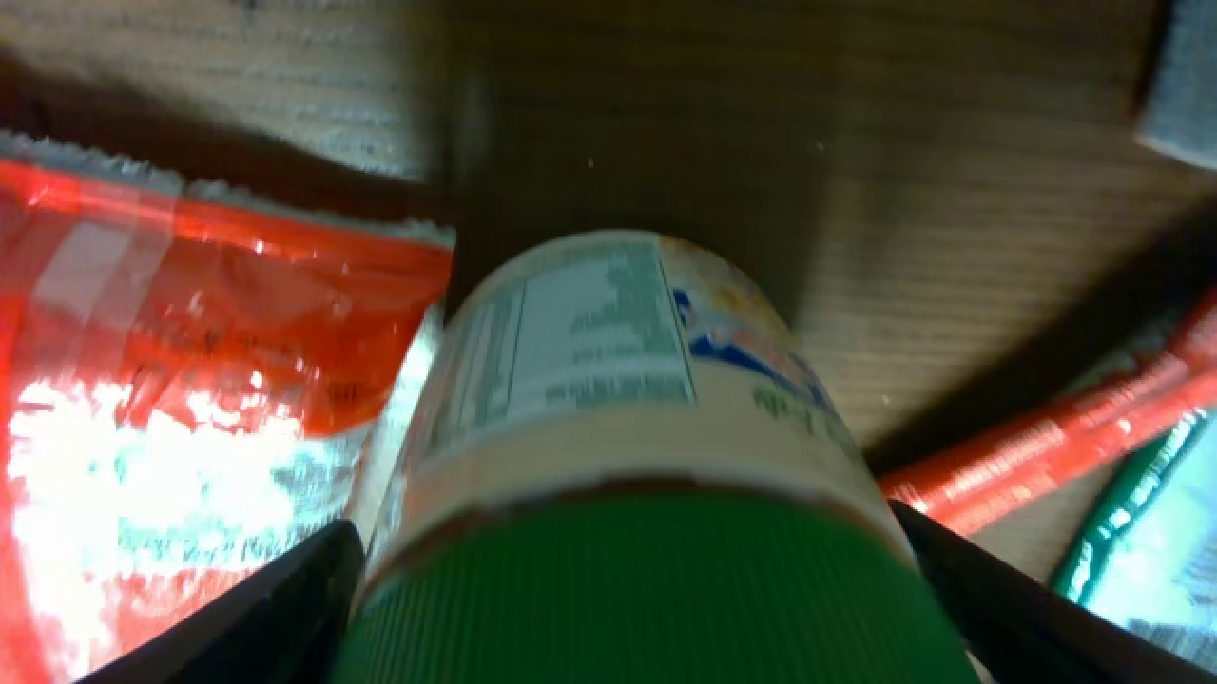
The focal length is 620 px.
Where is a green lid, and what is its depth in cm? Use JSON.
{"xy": [704, 588], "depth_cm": 4.8}
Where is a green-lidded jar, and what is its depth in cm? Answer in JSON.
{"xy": [639, 532], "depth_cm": 5.2}
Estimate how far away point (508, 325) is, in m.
0.082
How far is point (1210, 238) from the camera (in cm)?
11.0
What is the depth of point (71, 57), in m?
0.089
